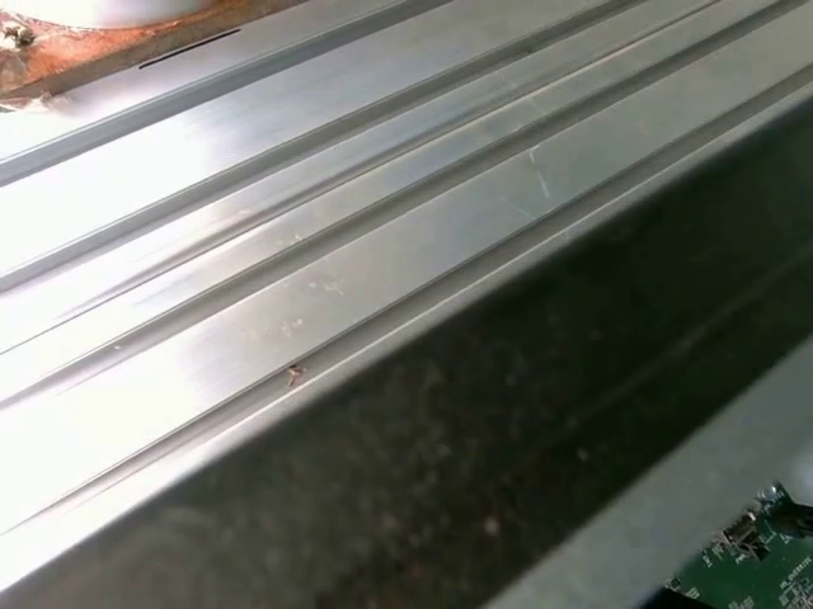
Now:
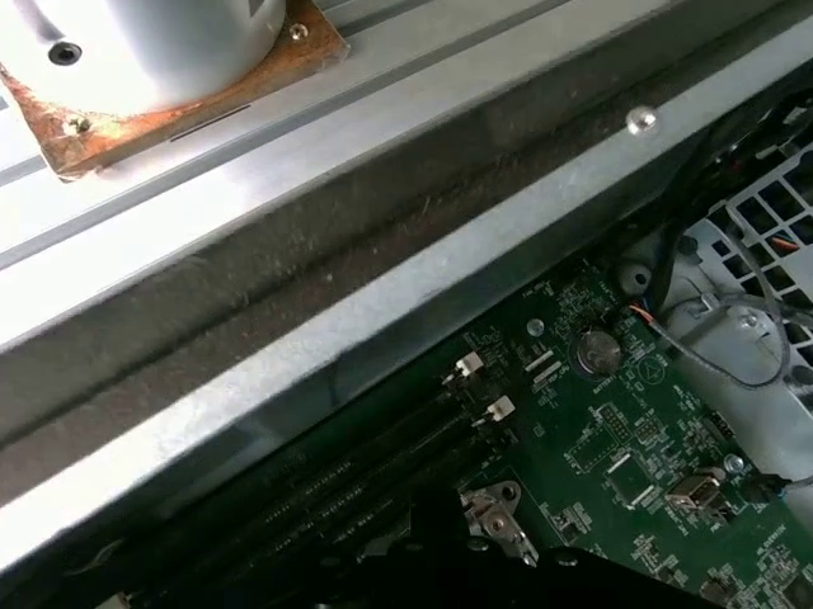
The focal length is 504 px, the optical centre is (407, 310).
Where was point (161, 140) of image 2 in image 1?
[128, 65]
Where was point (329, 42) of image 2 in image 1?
out of view
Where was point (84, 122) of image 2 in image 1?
[26, 33]
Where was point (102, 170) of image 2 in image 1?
[50, 99]
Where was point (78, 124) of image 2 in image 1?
[17, 36]
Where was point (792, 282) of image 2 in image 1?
out of view
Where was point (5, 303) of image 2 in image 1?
out of view
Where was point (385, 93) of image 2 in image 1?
[404, 27]
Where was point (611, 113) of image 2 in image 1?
moved
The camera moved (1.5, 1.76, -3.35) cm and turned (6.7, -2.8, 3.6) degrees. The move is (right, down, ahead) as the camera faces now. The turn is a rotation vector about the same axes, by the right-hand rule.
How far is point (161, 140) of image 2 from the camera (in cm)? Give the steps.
Same point in image 1: (128, 65)
Lens distortion: small
Without the rotation = (128, 65) rotated by (-6.7, 2.8, -3.6) degrees = (159, 155)
Shift in y = 155 − 140 = 15 px
Pixels from centre = 155 − 310 = -155 px
Depth = (focal length × move down − pixels from centre × move ahead) / shift = (504 × 1.76 − (-155) × (-3.35)) / 15 = (887.04 − 519.25) / 15 = 367.79 / 15 = 24.5 cm
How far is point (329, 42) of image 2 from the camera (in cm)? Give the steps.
Same point in image 1: out of view, so can't triangulate
Estimated depth ≈ 27.0 cm
